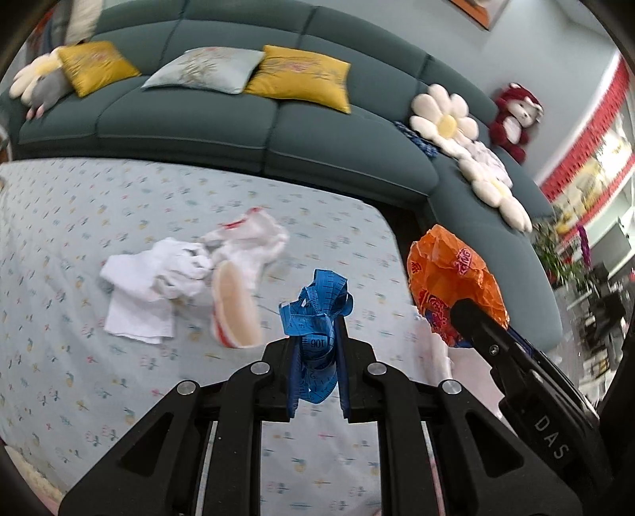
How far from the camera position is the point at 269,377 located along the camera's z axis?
0.075 meters

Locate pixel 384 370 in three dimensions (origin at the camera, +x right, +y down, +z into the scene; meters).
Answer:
(0.022, 0.038, 0.074)

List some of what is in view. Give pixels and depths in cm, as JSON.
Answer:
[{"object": "bunched blue measuring tape", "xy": [318, 306], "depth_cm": 13.1}]

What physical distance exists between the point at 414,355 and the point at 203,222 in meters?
0.374

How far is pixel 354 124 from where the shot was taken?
0.829 meters

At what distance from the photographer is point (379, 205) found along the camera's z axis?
125.3 centimetres

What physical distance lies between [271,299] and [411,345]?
0.713 ft

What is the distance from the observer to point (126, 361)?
19.3 cm

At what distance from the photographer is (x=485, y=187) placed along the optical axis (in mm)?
834

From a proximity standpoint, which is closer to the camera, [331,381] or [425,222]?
[331,381]

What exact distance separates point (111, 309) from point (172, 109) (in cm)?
71.4

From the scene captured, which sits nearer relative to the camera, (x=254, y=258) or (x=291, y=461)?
(x=291, y=461)

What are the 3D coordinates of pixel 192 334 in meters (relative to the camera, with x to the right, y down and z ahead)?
(-0.146, 0.088, 0.246)

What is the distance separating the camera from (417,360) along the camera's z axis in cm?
32.1

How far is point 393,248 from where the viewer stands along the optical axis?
44.6 centimetres

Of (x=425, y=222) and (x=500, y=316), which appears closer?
(x=500, y=316)

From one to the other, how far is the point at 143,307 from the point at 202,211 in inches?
7.00

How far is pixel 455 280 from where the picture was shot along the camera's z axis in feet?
0.404
